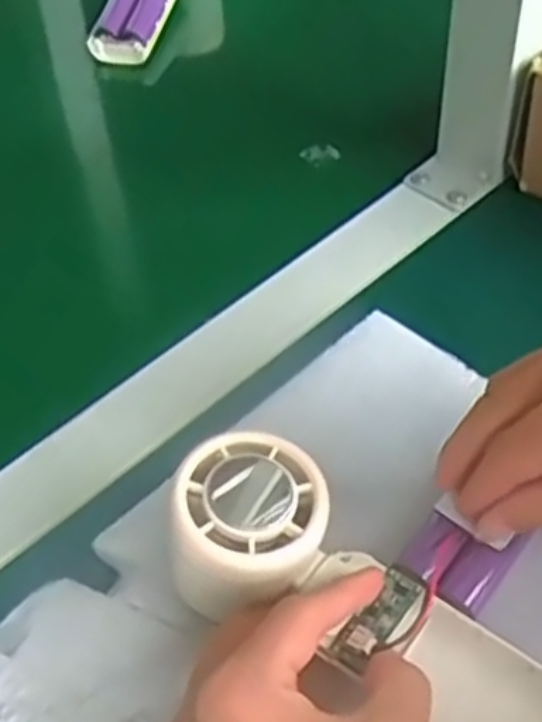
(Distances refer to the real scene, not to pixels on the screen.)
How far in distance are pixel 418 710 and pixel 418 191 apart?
0.323m

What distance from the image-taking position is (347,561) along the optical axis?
348mm

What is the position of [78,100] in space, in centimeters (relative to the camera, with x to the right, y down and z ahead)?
(-16.8, -22.6, 85.7)

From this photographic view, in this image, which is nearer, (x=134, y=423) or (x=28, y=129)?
(x=134, y=423)

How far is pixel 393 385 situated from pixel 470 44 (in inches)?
7.38

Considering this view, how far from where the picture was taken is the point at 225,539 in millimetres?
329

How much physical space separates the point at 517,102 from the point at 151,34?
265 mm

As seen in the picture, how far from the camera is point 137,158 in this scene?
92.0 centimetres

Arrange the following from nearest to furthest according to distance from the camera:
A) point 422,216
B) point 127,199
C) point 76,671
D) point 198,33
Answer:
point 76,671 < point 422,216 < point 198,33 < point 127,199

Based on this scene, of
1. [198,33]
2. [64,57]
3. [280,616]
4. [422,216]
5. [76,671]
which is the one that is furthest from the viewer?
[64,57]

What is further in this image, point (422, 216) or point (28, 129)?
point (28, 129)

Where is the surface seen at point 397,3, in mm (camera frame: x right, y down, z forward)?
(104, -294, 819)

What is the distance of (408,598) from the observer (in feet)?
1.121

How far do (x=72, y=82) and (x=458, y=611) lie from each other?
2.116 ft

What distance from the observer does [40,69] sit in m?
0.817

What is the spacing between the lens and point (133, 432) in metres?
0.434

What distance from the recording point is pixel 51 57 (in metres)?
0.825

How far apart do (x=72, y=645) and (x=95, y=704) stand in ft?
0.082

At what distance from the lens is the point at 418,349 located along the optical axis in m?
0.445

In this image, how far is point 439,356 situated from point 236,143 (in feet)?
1.730

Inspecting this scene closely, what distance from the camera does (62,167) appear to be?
858mm

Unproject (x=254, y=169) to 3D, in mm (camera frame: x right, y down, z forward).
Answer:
(-16, -181, 932)
